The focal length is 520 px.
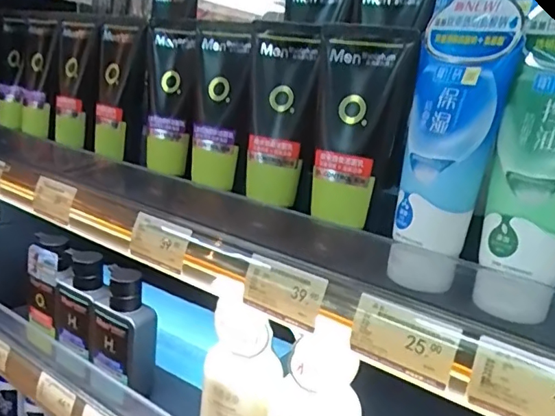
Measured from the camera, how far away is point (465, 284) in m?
0.334

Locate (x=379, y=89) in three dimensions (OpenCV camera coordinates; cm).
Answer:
(6.7, -7.9, 34.2)

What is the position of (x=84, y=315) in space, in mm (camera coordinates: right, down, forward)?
(-206, 115, 550)

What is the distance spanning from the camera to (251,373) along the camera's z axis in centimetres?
43.5

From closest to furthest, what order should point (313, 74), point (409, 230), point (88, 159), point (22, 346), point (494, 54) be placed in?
1. point (494, 54)
2. point (409, 230)
3. point (313, 74)
4. point (88, 159)
5. point (22, 346)

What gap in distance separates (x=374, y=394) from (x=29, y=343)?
0.422 meters

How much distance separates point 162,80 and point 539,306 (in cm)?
33.9

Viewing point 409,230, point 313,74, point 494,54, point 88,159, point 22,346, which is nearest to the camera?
point 494,54

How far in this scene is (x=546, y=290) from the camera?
30.6 cm

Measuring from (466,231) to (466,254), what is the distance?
0.015m

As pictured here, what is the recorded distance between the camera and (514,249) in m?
0.296

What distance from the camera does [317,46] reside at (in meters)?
0.369

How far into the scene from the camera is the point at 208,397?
1.484ft

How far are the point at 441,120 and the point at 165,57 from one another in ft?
0.821

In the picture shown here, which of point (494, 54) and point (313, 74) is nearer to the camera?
point (494, 54)

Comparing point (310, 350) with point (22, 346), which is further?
point (22, 346)

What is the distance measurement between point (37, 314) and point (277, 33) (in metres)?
0.437

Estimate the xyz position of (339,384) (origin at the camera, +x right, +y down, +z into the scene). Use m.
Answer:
(0.049, 0.138, 0.405)

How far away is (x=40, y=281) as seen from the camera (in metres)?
0.592

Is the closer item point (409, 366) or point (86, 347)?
point (409, 366)

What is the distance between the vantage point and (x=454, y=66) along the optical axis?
1.029 feet

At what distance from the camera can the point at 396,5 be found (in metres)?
0.370

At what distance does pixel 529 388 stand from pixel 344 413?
168 mm
